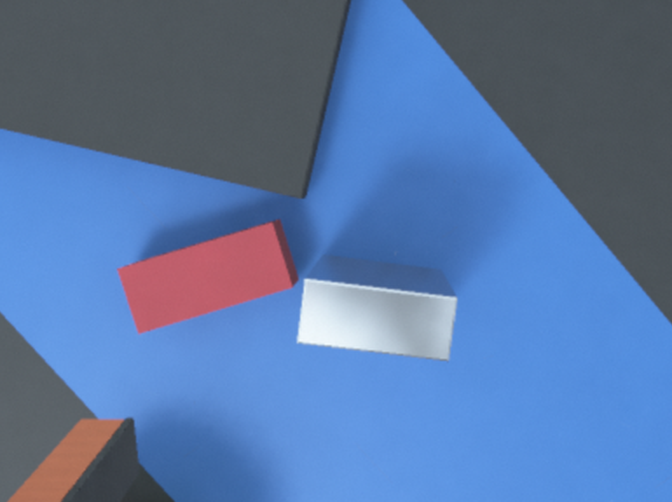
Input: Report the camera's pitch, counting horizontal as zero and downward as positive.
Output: 83 degrees
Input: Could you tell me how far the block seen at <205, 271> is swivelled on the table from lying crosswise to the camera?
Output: 17 degrees
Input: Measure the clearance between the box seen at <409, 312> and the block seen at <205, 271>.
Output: 9mm
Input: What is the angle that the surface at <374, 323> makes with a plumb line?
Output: 90 degrees
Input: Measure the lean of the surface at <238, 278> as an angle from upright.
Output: 90 degrees
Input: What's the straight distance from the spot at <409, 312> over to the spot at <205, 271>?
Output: 102mm
